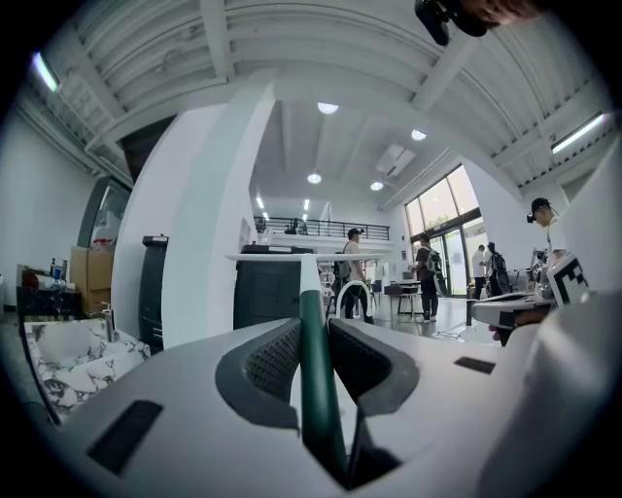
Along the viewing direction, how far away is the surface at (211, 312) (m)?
Around 0.424 m.
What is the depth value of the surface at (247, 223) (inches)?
Around 107.9 in.
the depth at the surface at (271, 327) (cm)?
Around 8.2 cm.
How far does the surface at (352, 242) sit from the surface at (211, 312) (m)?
Around 2.018 m.
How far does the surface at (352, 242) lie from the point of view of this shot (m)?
Around 2.179 m.
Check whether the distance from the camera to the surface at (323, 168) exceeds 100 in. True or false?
True.
